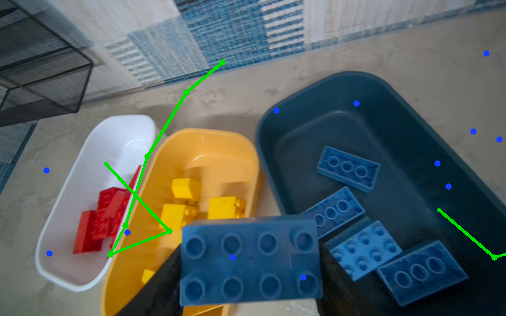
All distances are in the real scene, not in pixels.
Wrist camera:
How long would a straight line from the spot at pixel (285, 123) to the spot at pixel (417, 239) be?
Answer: The vector from the spot at pixel (285, 123) to the spot at pixel (417, 239) has a length of 19.8 cm.
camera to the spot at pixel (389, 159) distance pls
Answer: The spot at pixel (389, 159) appears at a camera distance of 22.8 cm.
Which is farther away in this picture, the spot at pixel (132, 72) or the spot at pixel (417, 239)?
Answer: As for the spot at pixel (132, 72) and the spot at pixel (417, 239), the farther away is the spot at pixel (132, 72).
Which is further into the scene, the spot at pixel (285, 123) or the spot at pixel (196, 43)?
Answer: In terms of distance to the camera, between the spot at pixel (285, 123) and the spot at pixel (196, 43) the larger belongs to the spot at pixel (196, 43).
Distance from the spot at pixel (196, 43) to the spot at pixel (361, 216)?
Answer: The 3D distance between the spot at pixel (361, 216) and the spot at pixel (196, 43) comes to 40.3 cm.
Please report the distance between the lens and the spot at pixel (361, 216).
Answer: The spot at pixel (361, 216) appears at a camera distance of 21.9 cm.
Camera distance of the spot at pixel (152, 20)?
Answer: The camera depth at the spot at pixel (152, 20) is 32.8 cm.
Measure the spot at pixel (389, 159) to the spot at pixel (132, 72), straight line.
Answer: Measured point to point, the spot at pixel (389, 159) and the spot at pixel (132, 72) are 54.3 cm apart.
